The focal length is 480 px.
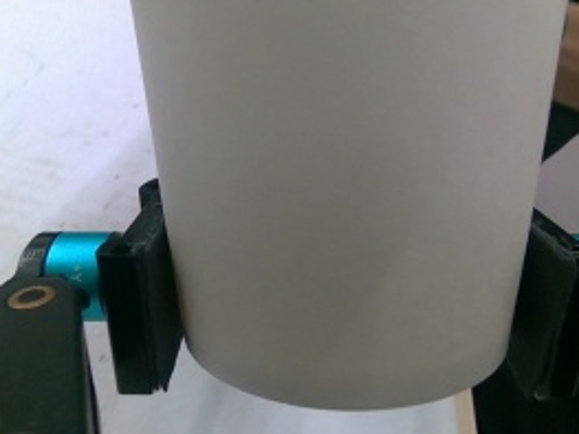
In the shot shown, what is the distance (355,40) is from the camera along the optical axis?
55mm

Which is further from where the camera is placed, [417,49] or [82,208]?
[82,208]

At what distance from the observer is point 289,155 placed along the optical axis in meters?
0.062

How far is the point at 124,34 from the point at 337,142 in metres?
0.426

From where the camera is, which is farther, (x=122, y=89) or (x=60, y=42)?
(x=60, y=42)

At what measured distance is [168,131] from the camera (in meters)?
0.070

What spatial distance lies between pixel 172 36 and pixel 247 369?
0.167ft

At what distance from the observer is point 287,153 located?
62 mm

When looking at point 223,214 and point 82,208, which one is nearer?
point 223,214

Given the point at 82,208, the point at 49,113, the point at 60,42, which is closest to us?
the point at 82,208

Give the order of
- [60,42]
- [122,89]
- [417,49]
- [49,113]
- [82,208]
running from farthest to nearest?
[60,42] → [122,89] → [49,113] → [82,208] → [417,49]

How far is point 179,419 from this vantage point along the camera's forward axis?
0.186 meters

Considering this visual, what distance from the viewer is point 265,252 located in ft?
0.223

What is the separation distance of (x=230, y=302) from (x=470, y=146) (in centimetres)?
4.1

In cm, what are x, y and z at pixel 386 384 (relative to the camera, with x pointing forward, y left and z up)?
(7.3, -1.5, -2.5)

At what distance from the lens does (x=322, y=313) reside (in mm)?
69

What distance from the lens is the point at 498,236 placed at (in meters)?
0.071

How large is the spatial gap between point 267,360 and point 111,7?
1.579 ft

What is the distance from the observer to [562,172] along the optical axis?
1737mm

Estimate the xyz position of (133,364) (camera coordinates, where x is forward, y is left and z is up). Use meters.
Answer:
(0.078, 0.025, -0.024)

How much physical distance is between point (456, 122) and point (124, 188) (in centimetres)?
24.6

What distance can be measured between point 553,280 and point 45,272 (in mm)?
83

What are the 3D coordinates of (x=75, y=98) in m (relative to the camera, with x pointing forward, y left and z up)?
(0.334, 0.151, 0.084)
